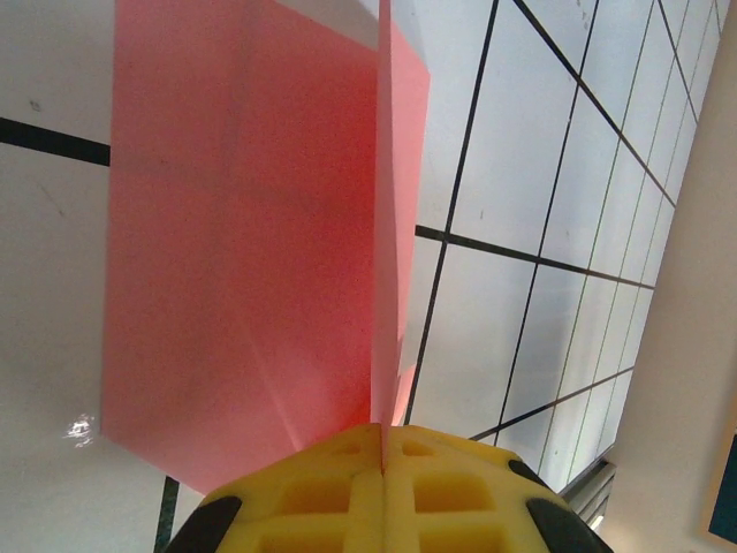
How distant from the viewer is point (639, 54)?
0.317m

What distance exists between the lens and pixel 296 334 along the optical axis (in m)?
0.131

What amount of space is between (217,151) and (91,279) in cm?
3.8

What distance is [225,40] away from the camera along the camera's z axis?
0.323ft

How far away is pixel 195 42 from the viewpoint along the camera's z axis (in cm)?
9.4

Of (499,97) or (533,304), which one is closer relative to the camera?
(499,97)

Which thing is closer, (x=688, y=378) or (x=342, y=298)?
(x=342, y=298)

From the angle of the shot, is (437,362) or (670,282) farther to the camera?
(670,282)

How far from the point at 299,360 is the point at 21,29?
9.6 centimetres

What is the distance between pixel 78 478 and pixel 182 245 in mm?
54

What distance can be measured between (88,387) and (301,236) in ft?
0.201

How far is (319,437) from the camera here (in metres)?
0.147

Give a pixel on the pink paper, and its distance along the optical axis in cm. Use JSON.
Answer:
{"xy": [242, 254], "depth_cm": 11.3}

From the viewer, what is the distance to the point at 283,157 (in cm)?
11.6

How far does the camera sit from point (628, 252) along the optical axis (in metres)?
0.415

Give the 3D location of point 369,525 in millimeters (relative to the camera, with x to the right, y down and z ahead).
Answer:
(0, 31, 58)

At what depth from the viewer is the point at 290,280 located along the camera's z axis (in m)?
0.125

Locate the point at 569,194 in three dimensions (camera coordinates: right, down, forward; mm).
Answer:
(121, -51, 271)
